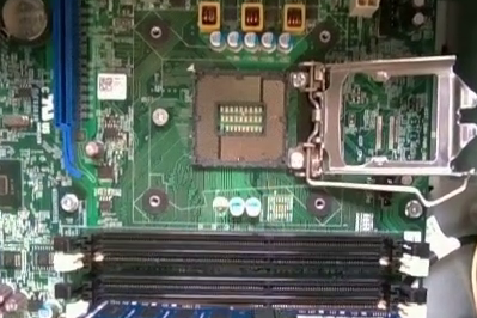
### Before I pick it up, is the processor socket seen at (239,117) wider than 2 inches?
nope

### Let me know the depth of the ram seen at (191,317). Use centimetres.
20.1 centimetres

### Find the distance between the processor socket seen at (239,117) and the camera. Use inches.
8.3 inches

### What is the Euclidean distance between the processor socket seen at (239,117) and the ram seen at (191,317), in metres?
0.090 metres

